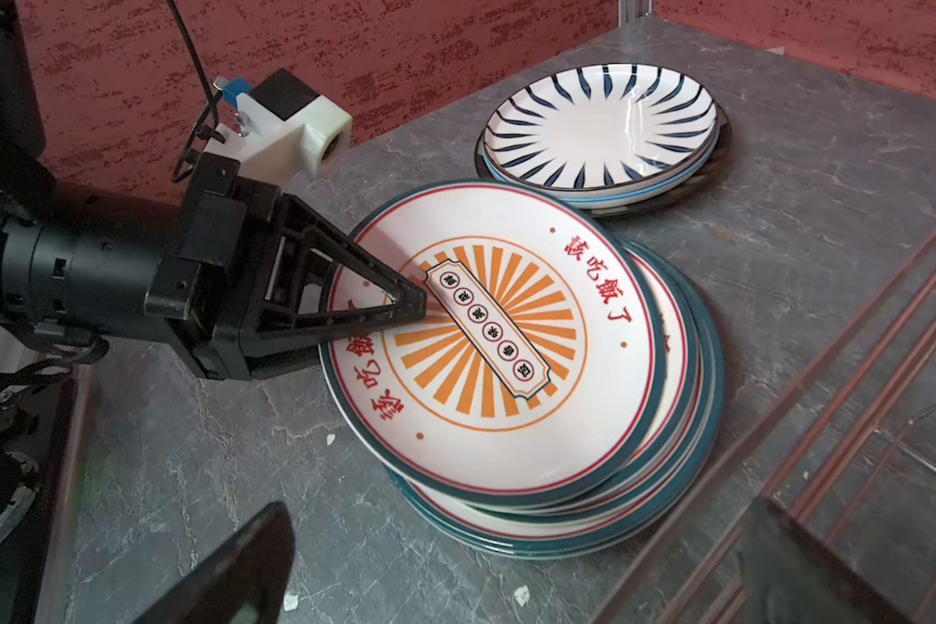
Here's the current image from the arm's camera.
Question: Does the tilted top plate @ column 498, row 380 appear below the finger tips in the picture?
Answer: No.

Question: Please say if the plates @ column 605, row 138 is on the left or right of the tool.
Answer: The answer is right.

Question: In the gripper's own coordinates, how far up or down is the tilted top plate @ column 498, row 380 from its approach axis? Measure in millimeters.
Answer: It's 63 mm down.

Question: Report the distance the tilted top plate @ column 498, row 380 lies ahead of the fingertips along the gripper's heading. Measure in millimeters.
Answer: 121 mm along the approach axis.

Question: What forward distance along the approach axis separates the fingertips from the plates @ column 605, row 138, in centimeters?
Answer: About 35.0 cm along the axis.

